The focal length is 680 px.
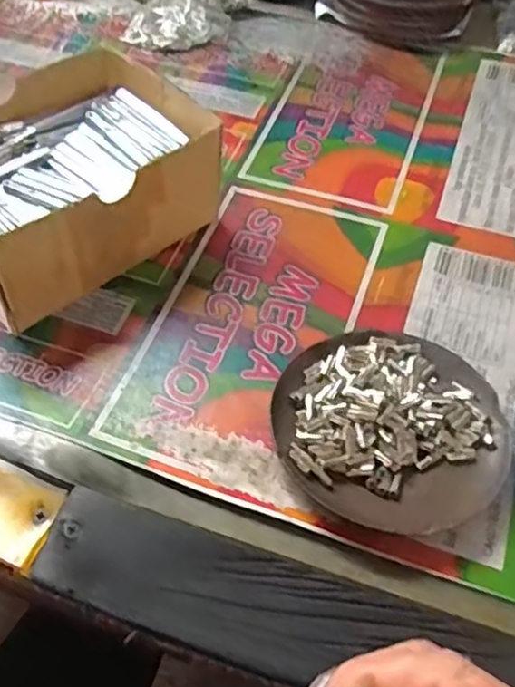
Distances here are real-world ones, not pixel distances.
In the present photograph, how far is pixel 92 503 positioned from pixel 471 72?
0.47 metres

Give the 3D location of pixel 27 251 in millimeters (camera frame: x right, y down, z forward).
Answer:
(-118, -47, 345)

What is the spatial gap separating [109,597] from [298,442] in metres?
0.12

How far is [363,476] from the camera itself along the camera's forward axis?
0.33 m

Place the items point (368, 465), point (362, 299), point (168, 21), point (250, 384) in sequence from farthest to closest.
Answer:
1. point (168, 21)
2. point (362, 299)
3. point (250, 384)
4. point (368, 465)

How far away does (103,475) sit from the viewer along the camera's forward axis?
0.33 m

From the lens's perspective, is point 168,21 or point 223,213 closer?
point 223,213

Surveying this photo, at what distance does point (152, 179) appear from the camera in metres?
0.39

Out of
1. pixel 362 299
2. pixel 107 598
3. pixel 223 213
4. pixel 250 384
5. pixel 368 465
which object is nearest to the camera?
pixel 107 598

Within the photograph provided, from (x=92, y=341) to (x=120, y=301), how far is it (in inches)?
1.33

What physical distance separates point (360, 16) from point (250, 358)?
1.225 feet

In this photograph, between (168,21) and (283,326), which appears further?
(168,21)

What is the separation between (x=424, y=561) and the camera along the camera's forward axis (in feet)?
1.04

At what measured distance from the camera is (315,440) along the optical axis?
0.33 m

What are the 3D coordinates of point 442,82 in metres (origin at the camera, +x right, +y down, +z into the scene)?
(0.145, -0.206, 0.573)

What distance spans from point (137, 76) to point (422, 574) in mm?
342

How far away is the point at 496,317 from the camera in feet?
1.37

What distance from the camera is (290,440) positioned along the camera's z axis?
1.093ft

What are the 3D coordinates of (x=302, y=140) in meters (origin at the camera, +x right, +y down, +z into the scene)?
(0.031, -0.147, 0.516)

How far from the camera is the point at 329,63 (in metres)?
0.58

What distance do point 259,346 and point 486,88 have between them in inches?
12.63

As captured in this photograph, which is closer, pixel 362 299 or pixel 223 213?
pixel 362 299

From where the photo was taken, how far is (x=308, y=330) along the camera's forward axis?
40.0cm
